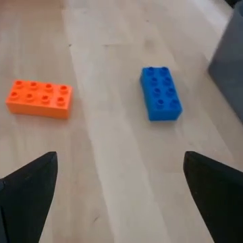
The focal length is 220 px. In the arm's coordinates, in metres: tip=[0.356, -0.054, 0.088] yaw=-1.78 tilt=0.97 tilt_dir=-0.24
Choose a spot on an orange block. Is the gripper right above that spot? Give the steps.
Orange block: pixel (38, 99)
Where the gripper would land: (106, 209)
Offset right in the image ≈ -0.069 m
Offset up in the image ≈ 0.101 m
Image right, in the arm's axes = (cos(yaw), sin(yaw)) = (cos(-1.78), sin(-1.78)) = (-0.208, -0.978)
Image up, in the arm's axes = (-sin(yaw), cos(yaw)) = (0.978, -0.208)
Move = offset right × image right + offset up × image up = -0.069 × (-0.208, -0.978) + 0.101 × (0.978, -0.208) = (0.113, 0.046) m
Goal = tip + move = (0.356, -0.054) + (0.113, 0.046) = (0.469, -0.008) m
Length of the move = √(0.113² + 0.046²) = 0.122 m
Lined up (within 0.02 m)? 0.122 ≥ 0.02, so no
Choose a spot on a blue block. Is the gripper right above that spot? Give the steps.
Blue block: pixel (161, 92)
Where the gripper would land: (106, 209)
Offset right in the image ≈ 0.061 m
Offset up in the image ≈ 0.117 m
Image right, in the arm's axes = (cos(yaw), sin(yaw)) = (cos(-1.78), sin(-1.78)) = (-0.208, -0.978)
Image up, in the arm's axes = (-sin(yaw), cos(yaw)) = (0.978, -0.208)
Move = offset right × image right + offset up × image up = 0.061 × (-0.208, -0.978) + 0.117 × (0.978, -0.208) = (0.102, -0.084) m
Goal = tip + move = (0.356, -0.054) + (0.102, -0.084) = (0.458, -0.138) m
Length of the move = √(0.102² + (-0.084)²) = 0.132 m
Lined up (within 0.02 m)? 0.132 ≥ 0.02, so no
